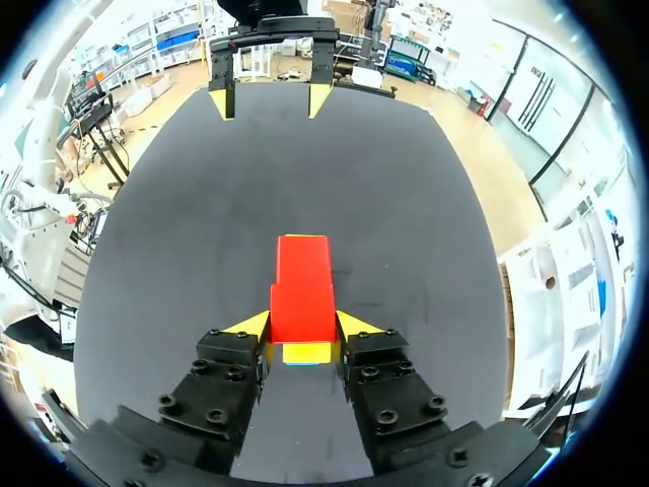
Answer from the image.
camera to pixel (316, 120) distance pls Estimated at 37.9cm.
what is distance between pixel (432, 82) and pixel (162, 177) approx 462.3cm
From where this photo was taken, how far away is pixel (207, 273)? I'd estimate 22.4cm.
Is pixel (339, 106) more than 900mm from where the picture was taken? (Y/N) N
